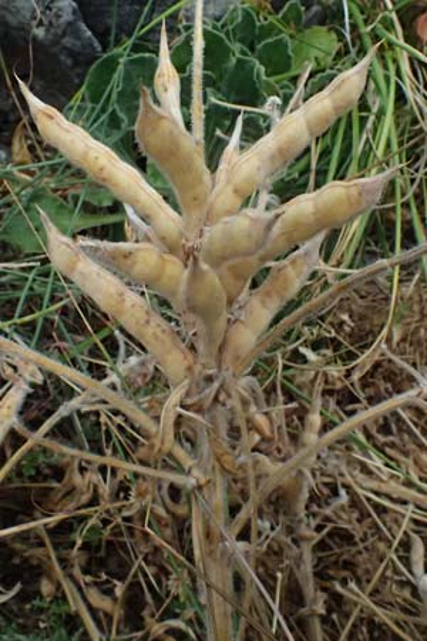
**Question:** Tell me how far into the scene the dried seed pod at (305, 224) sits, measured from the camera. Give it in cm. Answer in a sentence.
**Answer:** The dried seed pod at (305, 224) has a depth from the camera of 41.9 cm.

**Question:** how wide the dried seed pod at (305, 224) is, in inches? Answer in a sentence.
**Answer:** Width-wise, the dried seed pod at (305, 224) comes in at 0.4 in.

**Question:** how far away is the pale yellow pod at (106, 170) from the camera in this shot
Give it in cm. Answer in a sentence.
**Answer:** The distance between the lens and the pale yellow pod at (106, 170) is 42.8 cm.

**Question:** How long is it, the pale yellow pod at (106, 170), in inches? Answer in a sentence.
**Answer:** The true length of the pale yellow pod at (106, 170), not its pixel size, is 2.1 in.

